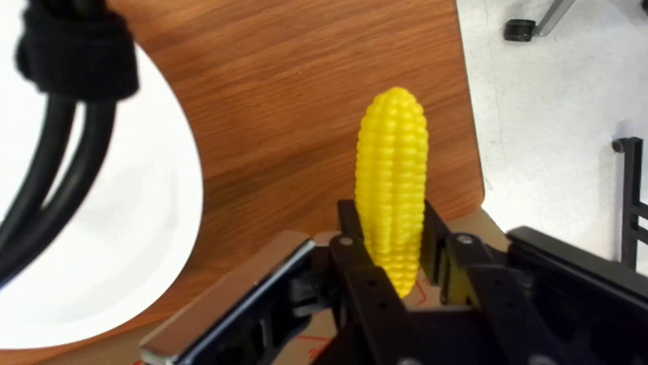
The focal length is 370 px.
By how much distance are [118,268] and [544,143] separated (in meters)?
1.232

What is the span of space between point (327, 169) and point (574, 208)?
1298mm

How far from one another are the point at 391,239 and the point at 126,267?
18.4 centimetres

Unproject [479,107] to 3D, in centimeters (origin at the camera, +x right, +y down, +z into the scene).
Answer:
(45.0, -22.5, 108.6)

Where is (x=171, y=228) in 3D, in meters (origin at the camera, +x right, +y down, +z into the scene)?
(-0.095, 0.027, 0.228)

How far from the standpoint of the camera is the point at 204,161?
26.2 cm

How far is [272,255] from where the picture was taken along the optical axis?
0.381 ft

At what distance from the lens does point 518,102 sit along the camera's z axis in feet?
3.586

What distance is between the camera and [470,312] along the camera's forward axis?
3.75 inches

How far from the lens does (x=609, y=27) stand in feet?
3.423

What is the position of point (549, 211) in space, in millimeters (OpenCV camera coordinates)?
(753, 91, 1252)

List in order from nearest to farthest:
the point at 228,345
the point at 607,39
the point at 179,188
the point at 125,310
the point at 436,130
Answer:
the point at 228,345
the point at 179,188
the point at 125,310
the point at 436,130
the point at 607,39

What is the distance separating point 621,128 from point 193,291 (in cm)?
137.0

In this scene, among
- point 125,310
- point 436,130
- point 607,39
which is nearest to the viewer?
point 125,310

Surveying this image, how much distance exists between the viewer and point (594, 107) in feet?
3.696

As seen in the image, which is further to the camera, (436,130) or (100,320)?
(436,130)

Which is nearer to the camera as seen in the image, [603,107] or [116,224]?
[116,224]

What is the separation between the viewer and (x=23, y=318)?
0.225 m

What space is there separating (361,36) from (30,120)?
0.714 feet

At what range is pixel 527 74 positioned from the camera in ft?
3.494

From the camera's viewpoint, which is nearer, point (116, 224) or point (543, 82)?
point (116, 224)

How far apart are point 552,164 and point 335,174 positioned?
1.154 metres

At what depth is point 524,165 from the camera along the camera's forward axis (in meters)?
1.173
